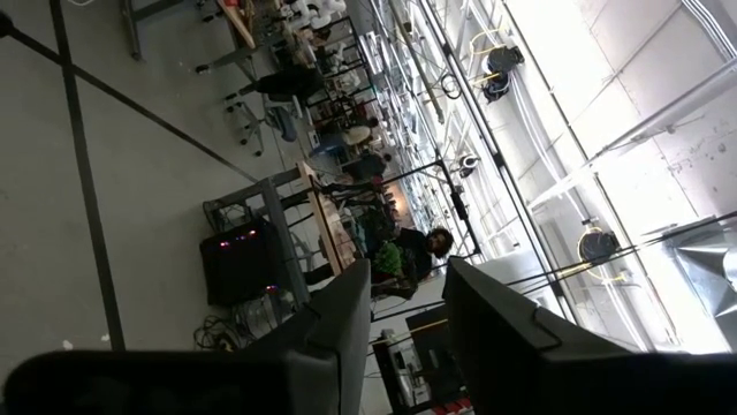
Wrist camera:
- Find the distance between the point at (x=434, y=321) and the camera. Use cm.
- 247.2cm
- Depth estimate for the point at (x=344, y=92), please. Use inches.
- 191.7in
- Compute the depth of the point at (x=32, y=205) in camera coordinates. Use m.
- 1.474m
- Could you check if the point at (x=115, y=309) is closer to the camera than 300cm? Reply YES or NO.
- YES
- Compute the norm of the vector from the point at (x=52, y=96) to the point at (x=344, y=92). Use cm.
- 346.4cm
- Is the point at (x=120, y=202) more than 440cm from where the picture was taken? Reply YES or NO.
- NO
